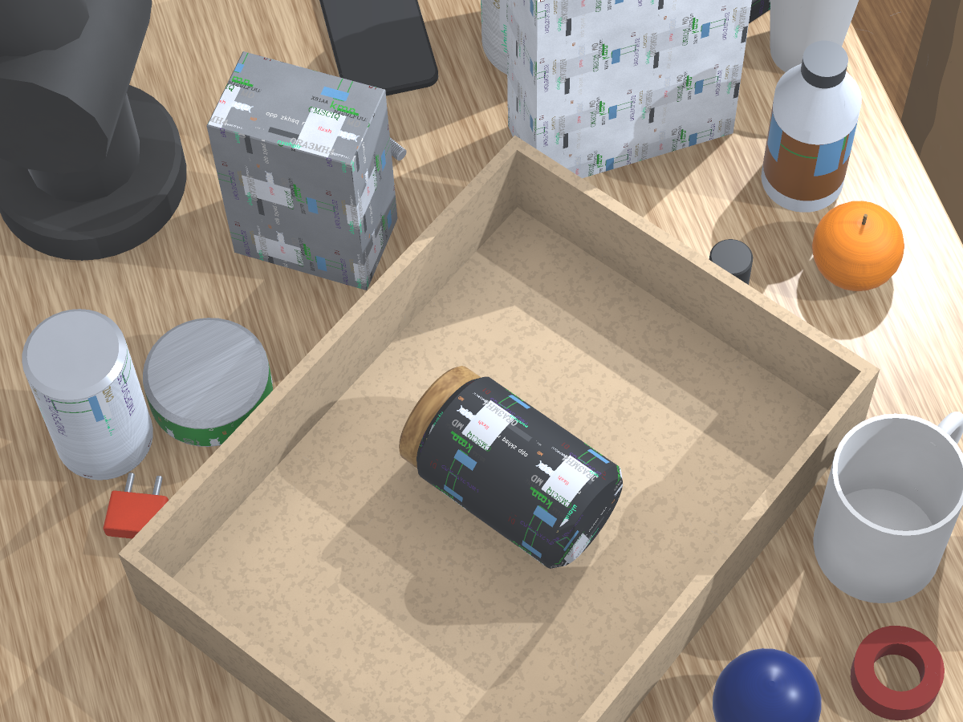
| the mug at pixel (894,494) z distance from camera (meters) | 1.46 |
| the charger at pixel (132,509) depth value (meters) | 1.45 |
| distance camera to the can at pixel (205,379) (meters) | 1.48 |
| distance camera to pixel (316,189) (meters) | 1.45 |
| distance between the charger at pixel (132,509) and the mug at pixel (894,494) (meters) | 0.50 |
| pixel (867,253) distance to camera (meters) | 1.50 |
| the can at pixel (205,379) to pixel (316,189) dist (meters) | 0.15 |
